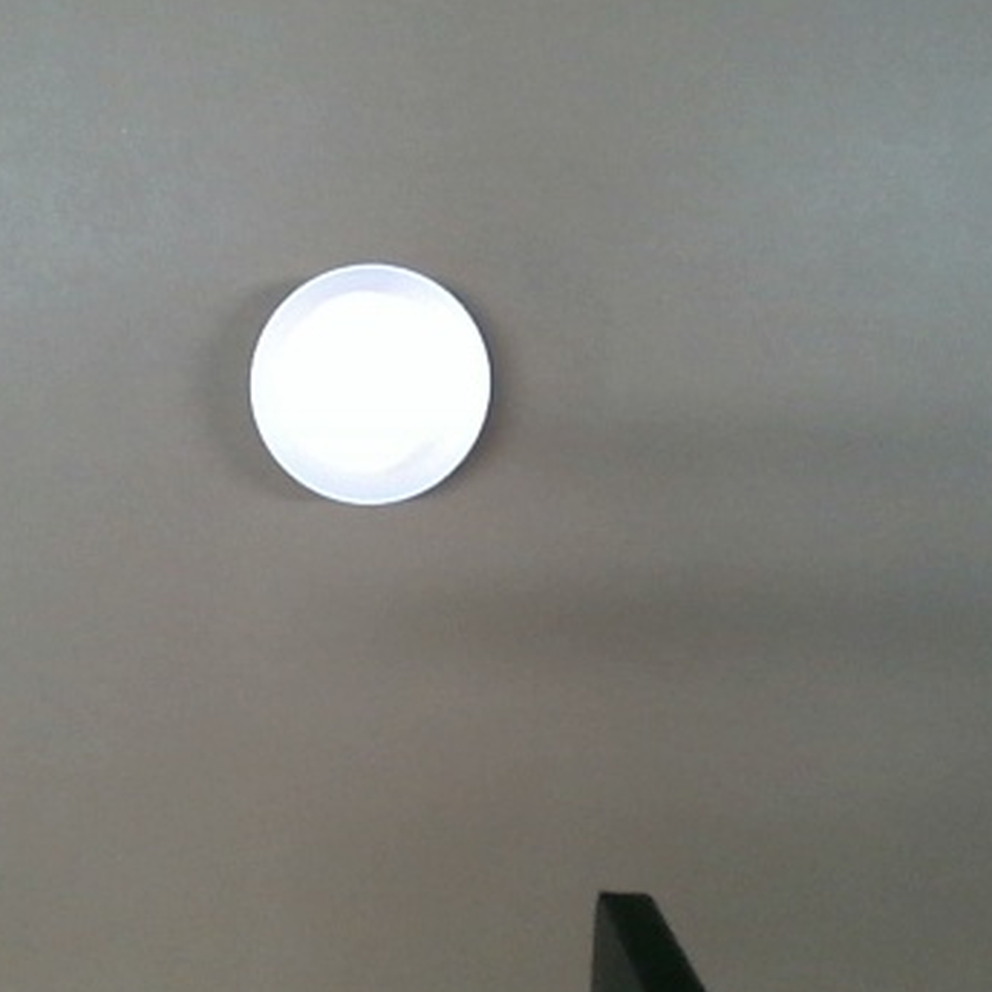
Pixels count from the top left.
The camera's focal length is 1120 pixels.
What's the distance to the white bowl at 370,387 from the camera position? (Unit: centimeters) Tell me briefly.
Relative to the camera, the white bowl at 370,387 sits at a depth of 60.0 cm.
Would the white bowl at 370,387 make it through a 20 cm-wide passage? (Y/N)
Y
